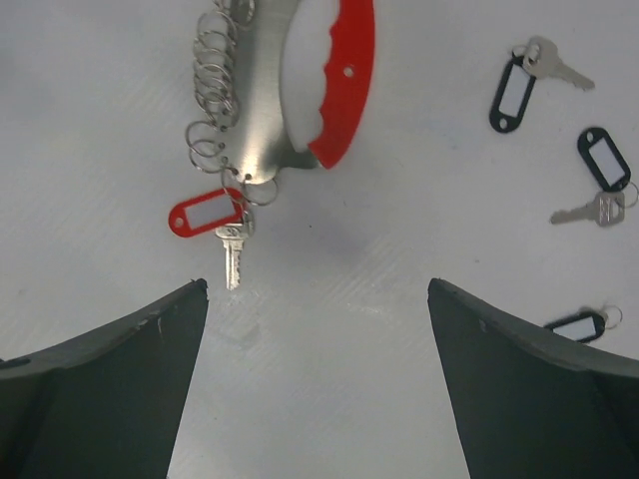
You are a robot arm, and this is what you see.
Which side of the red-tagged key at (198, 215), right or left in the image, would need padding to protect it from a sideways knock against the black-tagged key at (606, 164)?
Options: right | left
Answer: right
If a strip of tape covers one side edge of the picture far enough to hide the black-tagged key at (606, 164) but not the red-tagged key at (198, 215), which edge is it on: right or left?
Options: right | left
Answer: right
